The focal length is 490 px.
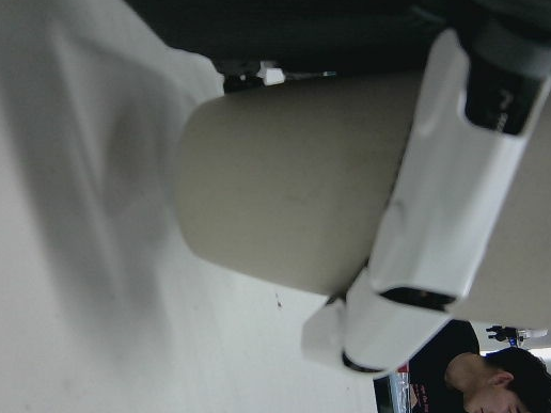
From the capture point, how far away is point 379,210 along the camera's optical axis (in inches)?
4.18

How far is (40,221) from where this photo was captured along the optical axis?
0.415ft

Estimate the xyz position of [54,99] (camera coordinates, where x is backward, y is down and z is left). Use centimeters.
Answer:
(-13.6, -2.9, 5.9)

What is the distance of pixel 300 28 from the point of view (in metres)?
0.089

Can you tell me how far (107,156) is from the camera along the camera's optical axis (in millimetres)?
155

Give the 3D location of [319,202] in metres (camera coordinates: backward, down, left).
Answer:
(-0.111, -0.001, -0.010)

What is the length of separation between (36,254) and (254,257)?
5.3 centimetres

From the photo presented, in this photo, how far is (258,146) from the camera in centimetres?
11.8

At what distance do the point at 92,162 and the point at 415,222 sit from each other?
10.2cm

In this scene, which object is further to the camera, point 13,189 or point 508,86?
point 13,189

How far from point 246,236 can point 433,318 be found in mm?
49

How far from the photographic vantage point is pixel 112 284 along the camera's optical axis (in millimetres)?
151

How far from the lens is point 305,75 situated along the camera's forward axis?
0.426 ft

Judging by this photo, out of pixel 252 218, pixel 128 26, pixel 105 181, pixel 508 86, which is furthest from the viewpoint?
pixel 128 26

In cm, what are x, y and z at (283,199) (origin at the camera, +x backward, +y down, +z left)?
(-11.4, -0.2, -0.2)

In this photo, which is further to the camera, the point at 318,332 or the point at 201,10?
the point at 318,332

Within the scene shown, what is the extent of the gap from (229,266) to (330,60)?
0.197 feet

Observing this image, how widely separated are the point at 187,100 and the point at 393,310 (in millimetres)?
148

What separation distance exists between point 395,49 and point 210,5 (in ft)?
0.124

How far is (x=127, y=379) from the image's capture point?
0.504 ft

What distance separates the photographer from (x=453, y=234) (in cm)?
8.1

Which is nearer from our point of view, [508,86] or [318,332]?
[508,86]

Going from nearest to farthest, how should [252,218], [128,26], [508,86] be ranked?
[508,86], [252,218], [128,26]
